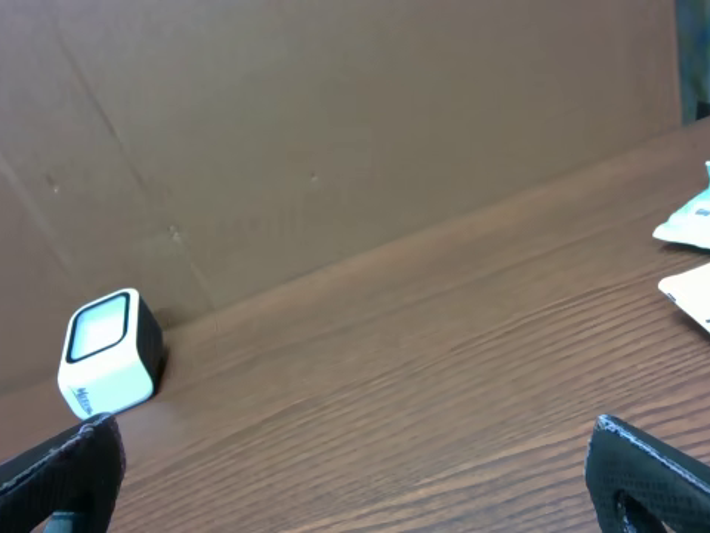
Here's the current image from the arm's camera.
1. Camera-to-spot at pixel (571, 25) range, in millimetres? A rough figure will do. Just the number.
546
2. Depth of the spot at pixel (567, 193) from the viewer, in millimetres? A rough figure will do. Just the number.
570
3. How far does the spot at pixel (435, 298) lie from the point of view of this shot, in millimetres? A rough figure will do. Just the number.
476
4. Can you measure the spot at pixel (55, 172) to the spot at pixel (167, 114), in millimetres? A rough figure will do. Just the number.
155
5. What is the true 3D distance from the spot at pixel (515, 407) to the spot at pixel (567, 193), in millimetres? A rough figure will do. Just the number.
340
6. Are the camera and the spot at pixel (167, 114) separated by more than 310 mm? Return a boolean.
true
